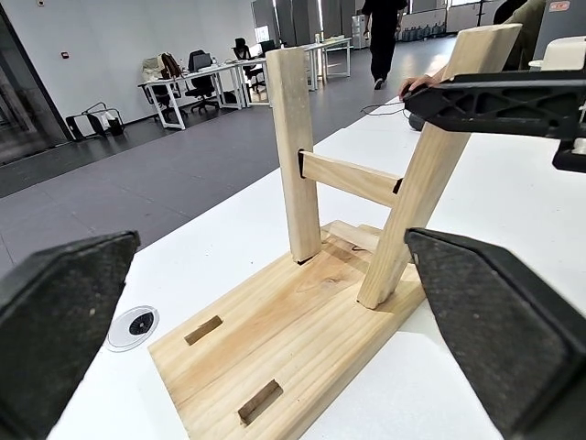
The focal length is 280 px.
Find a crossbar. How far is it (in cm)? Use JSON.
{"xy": [352, 179], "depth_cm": 23.4}
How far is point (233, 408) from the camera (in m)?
0.21
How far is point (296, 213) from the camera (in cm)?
30.3
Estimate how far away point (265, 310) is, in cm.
28.2
